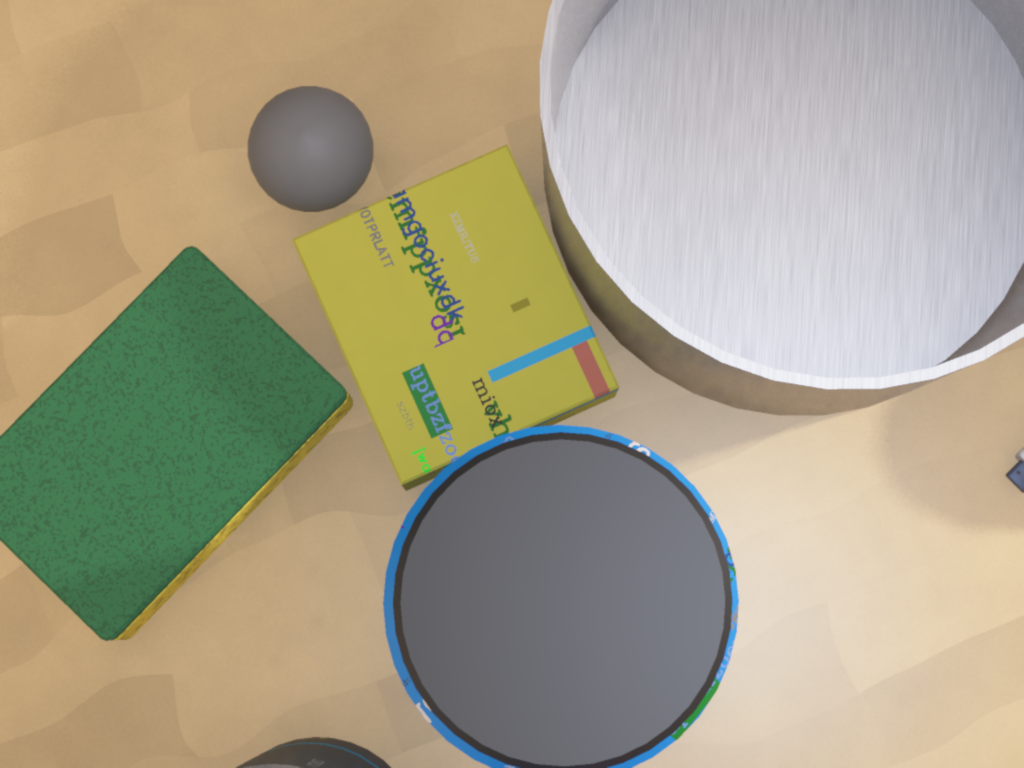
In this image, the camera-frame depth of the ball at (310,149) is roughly 59 cm.
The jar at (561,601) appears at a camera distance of 46 cm.
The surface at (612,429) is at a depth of 62 cm.
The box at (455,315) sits 60 cm from the camera.
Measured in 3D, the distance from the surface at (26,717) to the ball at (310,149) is 20 cm.
